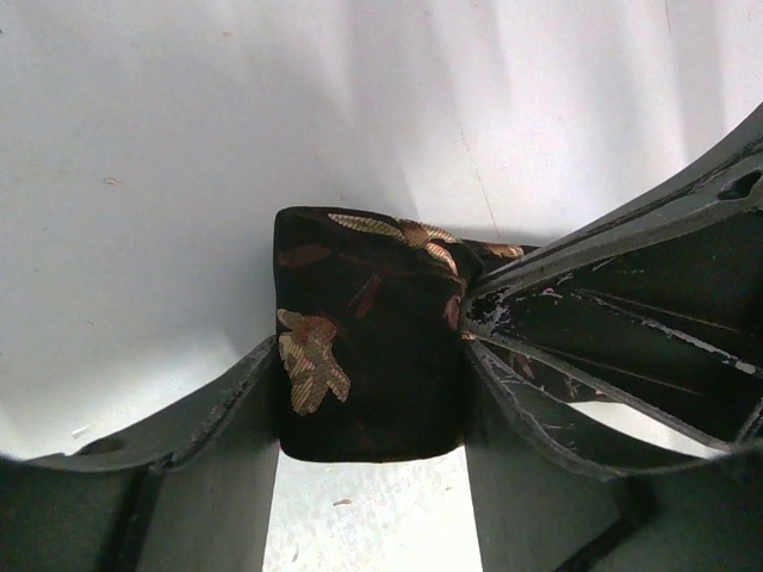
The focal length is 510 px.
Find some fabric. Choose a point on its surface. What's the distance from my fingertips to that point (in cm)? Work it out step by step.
Where the fingertips would meet: at (371, 348), depth ≈ 14.9 cm
Fabric: at (374, 271), depth ≈ 11.6 cm
Forward = object depth − fingertip depth = 11.6 − 14.9 = -3.3 cm
Right of the fingertips ≈ 0.1 cm
Down from the fingertips ≈ -2.1 cm
Straight-line distance = √(forward² + right² + down²) = √((-3.3)² + 0.1² + (-2.1)²) = 3.9 cm
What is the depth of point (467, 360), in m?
0.129
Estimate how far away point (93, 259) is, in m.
0.131
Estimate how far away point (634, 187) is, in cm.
29.7
